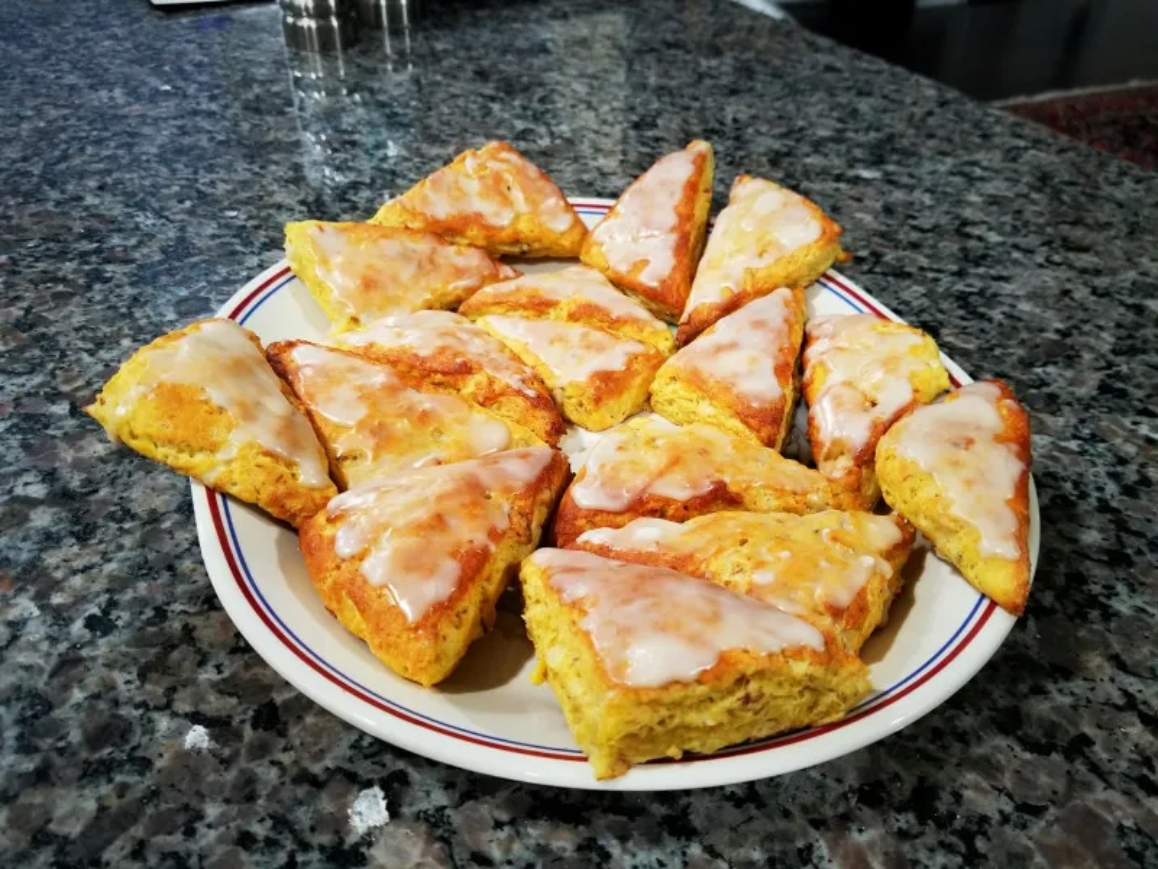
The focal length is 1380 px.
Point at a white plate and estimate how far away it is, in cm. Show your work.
Pixel: (500, 664)
Endpoints: (210, 577), (963, 681)
Span in the image = sqrt((963 - 210)**2 + (681 - 577)**2) = 760 px
True span ~ 22.7 cm
Depth = focal length * true span / span in the image = 1380 * 22.7 / 760 = 41.2 cm
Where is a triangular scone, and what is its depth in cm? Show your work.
Pixel: (673, 659)
Endpoints: (529, 627), (859, 700)
Span in the image = sqrt((859 - 529)**2 + (700 - 627)**2) = 338 px
True span ~ 9.6 cm
Depth = focal length * true span / span in the image = 1380 * 9.6 / 338 = 39.2 cm
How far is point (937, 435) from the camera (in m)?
0.477
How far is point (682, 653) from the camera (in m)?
0.385
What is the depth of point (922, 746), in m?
0.426
